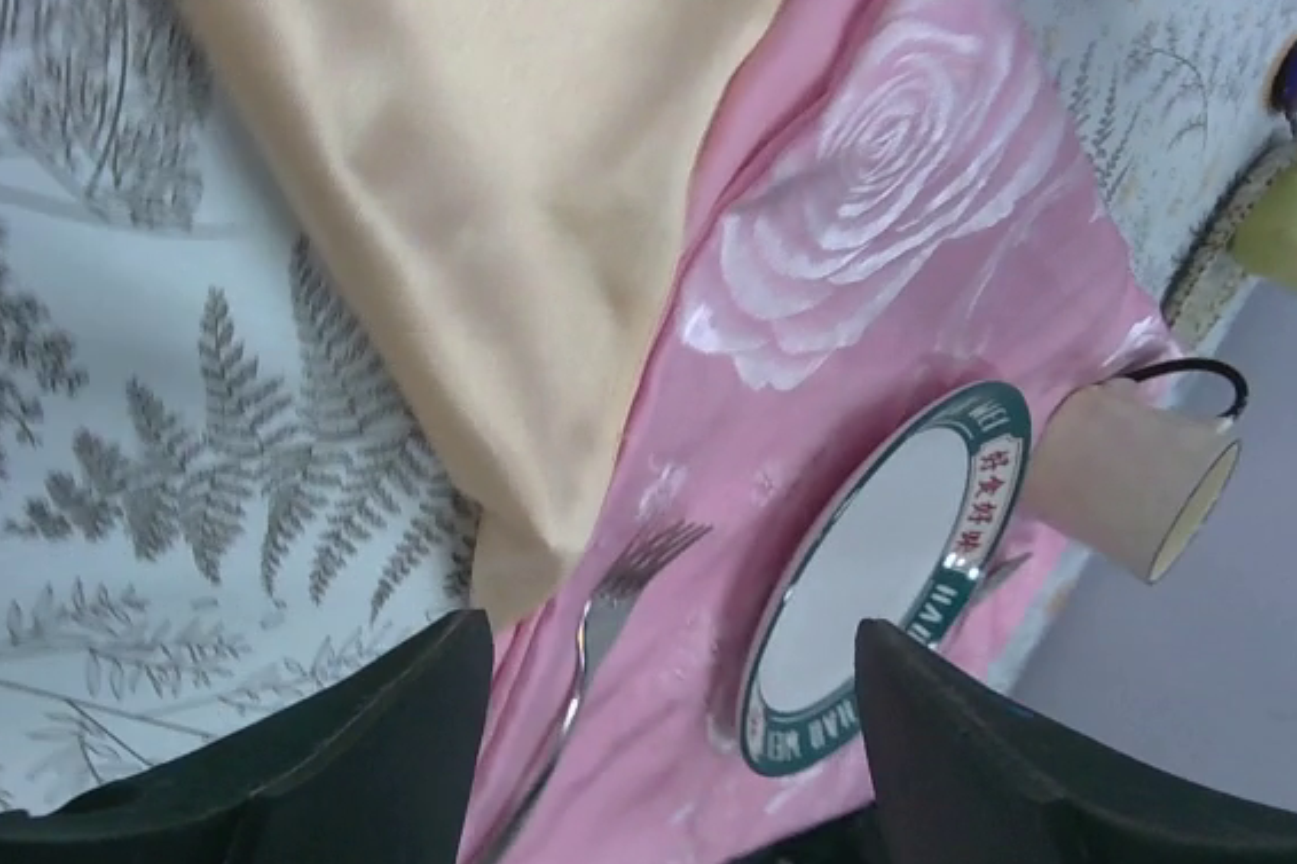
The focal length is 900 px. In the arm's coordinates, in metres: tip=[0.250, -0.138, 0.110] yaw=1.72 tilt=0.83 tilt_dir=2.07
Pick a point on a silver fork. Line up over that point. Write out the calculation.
Silver fork: pixel (651, 551)
Going straight down, the gripper lands at: (389, 445)
Offset right in the picture: about 0.076 m
Offset up in the picture: about -0.069 m
Picture right, in the arm's axes = (cos(yaw), sin(yaw)) = (cos(1.72), sin(1.72)) = (-0.149, 0.989)
Picture up, in the arm's axes = (-sin(yaw), cos(yaw)) = (-0.989, -0.149)
Move = offset right * picture right + offset up * picture up = 0.076 * (-0.149, 0.989) + (-0.069) * (-0.989, -0.149) = (0.057, 0.085) m
New position = tip + move = (0.250, -0.138) + (0.057, 0.085) = (0.307, -0.053) m
Length of the move = sqrt(0.057^2 + 0.085^2) = 0.102 m
Lined up to begin with (within 0.02 m)? 0.102 >= 0.02, so no
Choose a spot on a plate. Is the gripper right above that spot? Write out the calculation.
Plate: pixel (901, 548)
Going straight down, the gripper lands at: (389, 445)
Offset right in the picture: about 0.234 m
Offset up in the picture: about -0.152 m
Picture right, in the arm's axes = (cos(yaw), sin(yaw)) = (cos(1.72), sin(1.72)) = (-0.149, 0.989)
Picture up, in the arm's axes = (-sin(yaw), cos(yaw)) = (-0.989, -0.149)
Move = offset right * picture right + offset up * picture up = 0.234 * (-0.149, 0.989) + (-0.152) * (-0.989, -0.149) = (0.115, 0.254) m
New position = tip + move = (0.250, -0.138) + (0.115, 0.254) = (0.365, 0.116) m
Length of the move = sqrt(0.115^2 + 0.254^2) = 0.279 m
Lined up (within 0.02 m)? 0.279 >= 0.02, so no
